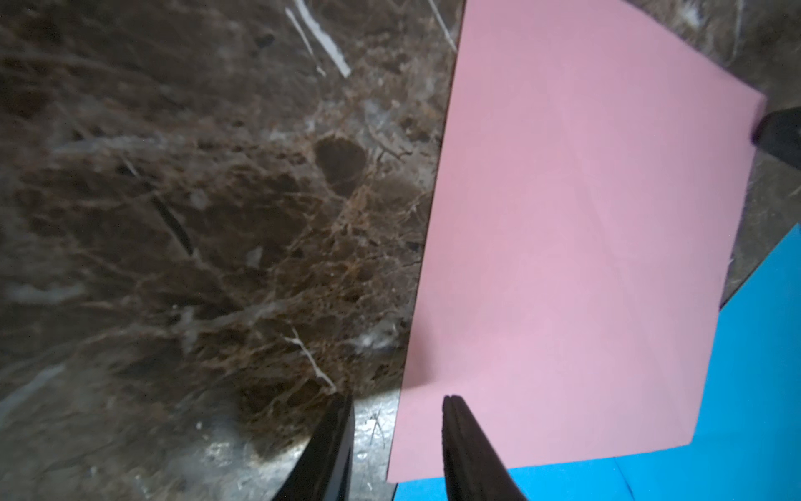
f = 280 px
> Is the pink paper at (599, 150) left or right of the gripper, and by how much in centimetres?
right: 8.5
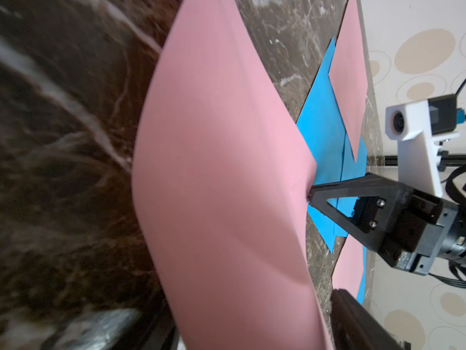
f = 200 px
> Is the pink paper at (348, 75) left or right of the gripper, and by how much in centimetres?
right: 14.5
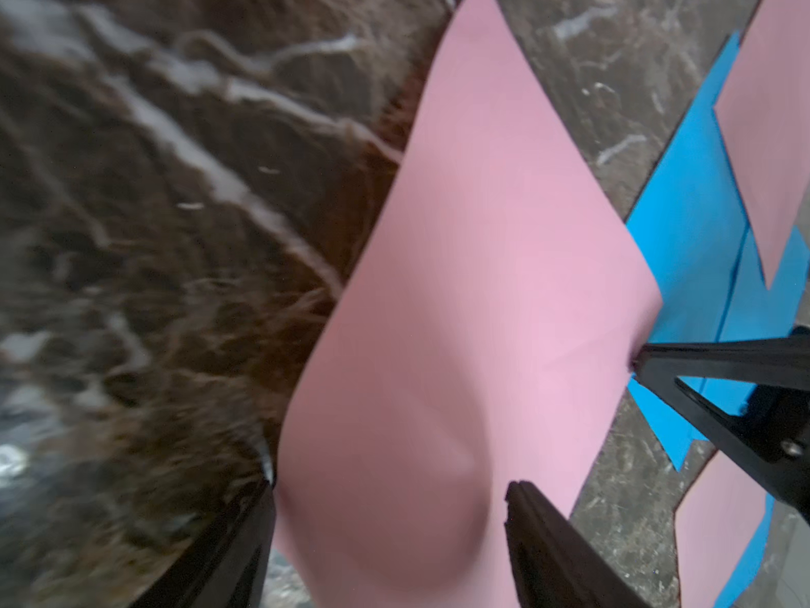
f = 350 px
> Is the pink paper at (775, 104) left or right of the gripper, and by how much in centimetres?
right: 22.3
